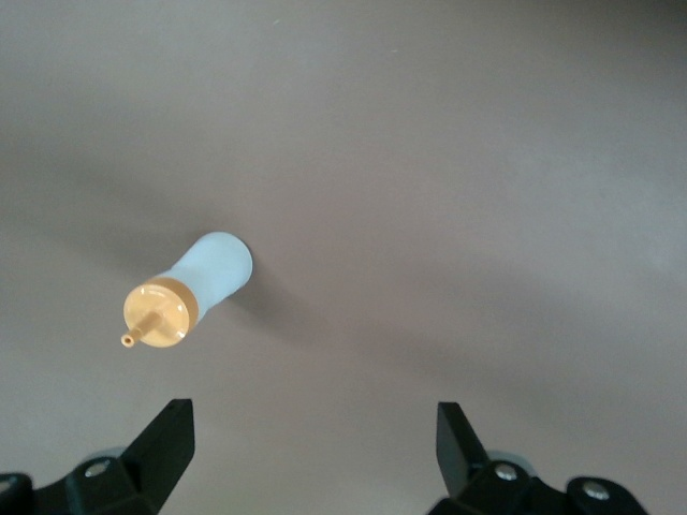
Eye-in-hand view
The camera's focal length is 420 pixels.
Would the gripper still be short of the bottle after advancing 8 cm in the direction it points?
yes

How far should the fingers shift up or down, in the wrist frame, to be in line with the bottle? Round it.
Offset is 1 cm up.

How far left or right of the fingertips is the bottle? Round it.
Roughly 12 cm left for the bottle.

